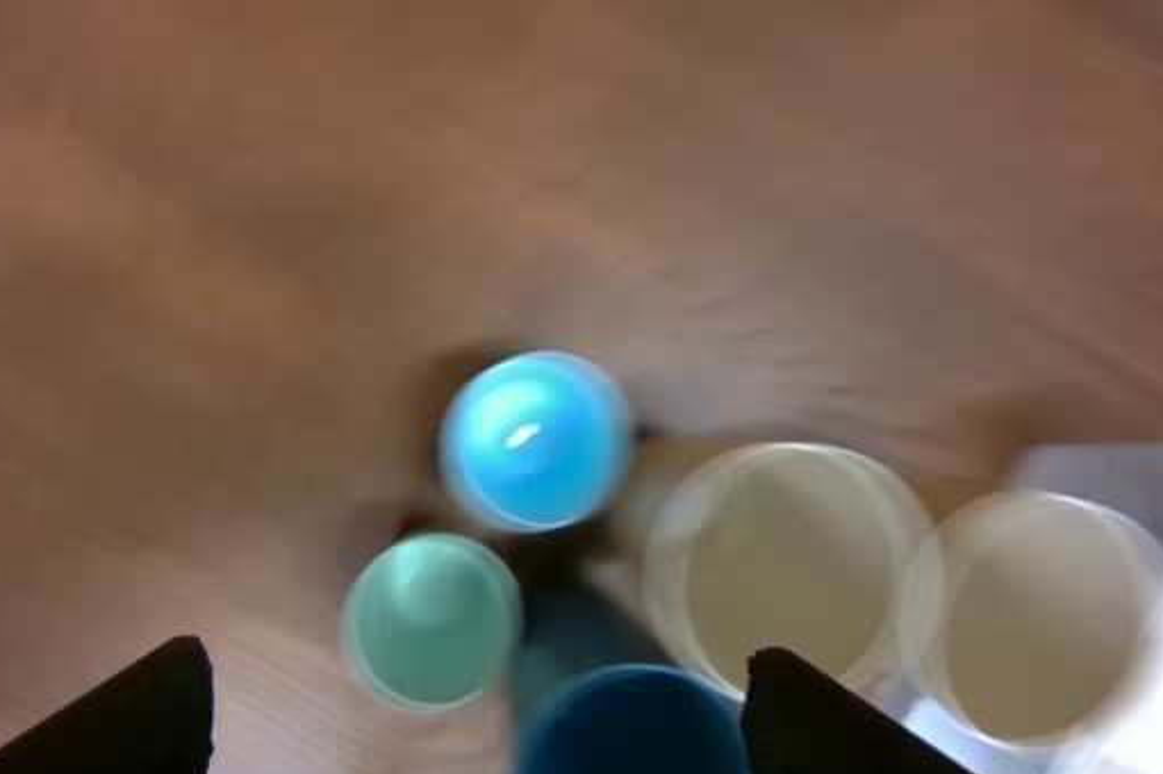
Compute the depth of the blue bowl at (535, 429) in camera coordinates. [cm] About 35.0 cm.
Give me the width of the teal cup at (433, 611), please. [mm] It's about 78 mm across.
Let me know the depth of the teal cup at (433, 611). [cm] 34.7 cm or so.
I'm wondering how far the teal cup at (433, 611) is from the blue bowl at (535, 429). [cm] Somewhere around 9.8 cm.
